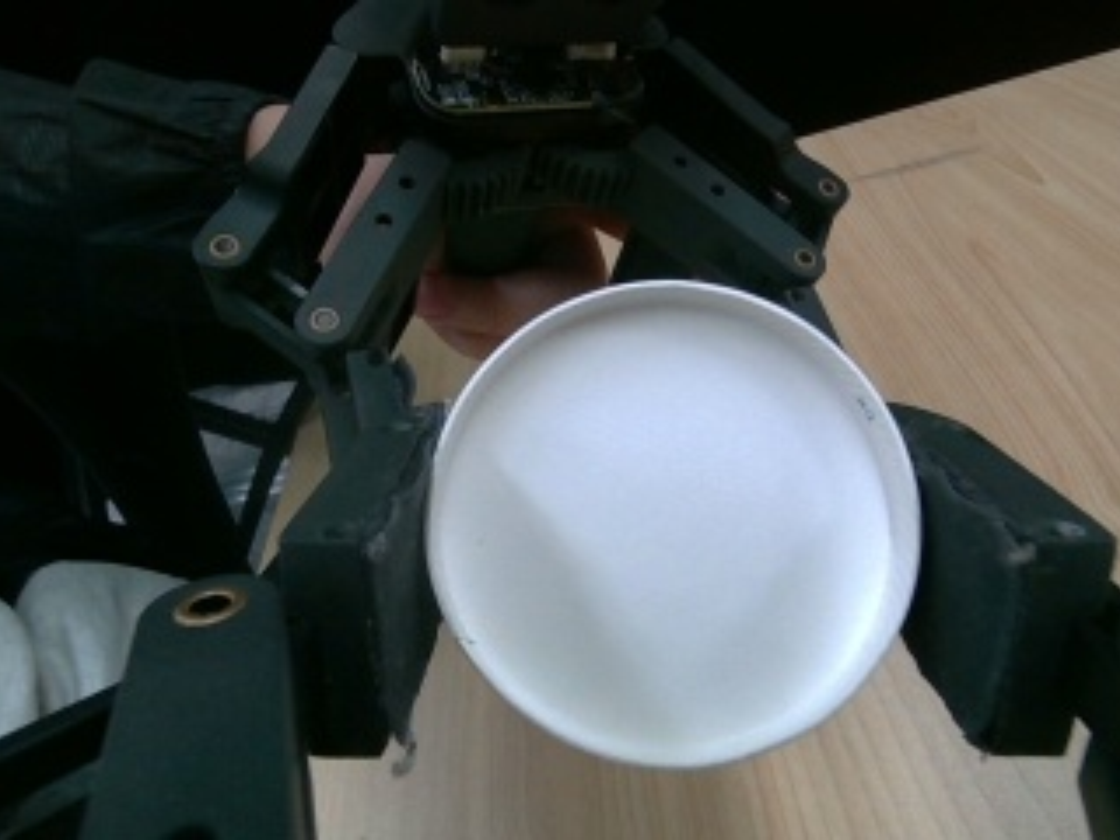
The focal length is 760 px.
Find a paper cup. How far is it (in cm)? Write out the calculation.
Pixel: (673, 502)
Opposite edges: (499, 350), (846, 697)
Span in pixels = √((846 − 499)² + (697 − 350)²) = 491 px
Physical span ≈ 5.1 cm
Distance = focal length × physical span / span in pixels = 760 × 5.1 / 491 = 7.9 cm
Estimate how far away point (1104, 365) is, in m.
0.292
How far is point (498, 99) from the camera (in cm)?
15.2
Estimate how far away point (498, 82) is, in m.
0.154
